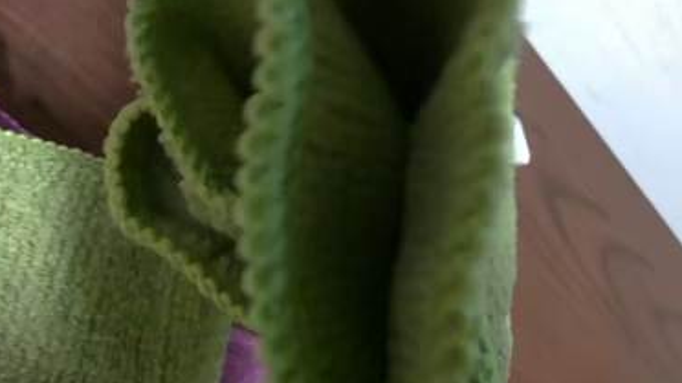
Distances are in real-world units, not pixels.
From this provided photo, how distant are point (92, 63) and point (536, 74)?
342mm

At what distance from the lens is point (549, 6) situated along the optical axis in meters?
0.476

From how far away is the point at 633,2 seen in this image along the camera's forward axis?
1.466 ft

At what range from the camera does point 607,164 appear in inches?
20.75

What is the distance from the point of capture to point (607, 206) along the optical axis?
51.3cm

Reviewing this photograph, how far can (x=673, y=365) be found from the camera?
1.761ft

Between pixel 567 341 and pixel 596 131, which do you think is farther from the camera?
pixel 596 131

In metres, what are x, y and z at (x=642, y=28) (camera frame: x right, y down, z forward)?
(0.249, -0.135, 0.459)

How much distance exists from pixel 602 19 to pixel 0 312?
0.468 meters

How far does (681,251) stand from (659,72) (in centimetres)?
21.9

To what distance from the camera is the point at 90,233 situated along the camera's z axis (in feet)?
0.491

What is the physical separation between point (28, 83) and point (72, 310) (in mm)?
144

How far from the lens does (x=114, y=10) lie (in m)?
0.281

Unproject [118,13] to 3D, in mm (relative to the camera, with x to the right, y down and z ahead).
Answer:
(-99, -80, 281)

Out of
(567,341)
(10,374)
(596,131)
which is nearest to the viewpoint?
(10,374)

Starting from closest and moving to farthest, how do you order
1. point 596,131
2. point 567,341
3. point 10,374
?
point 10,374
point 567,341
point 596,131

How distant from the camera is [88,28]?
272 mm

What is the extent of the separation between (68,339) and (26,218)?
2.9 centimetres

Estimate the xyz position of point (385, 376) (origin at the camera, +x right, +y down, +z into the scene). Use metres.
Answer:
(0.005, 0.020, 0.063)

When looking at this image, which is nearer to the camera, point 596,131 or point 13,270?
point 13,270

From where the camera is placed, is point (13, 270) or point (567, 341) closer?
point (13, 270)

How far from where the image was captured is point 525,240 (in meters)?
0.430

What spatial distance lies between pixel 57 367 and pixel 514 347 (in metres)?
0.324
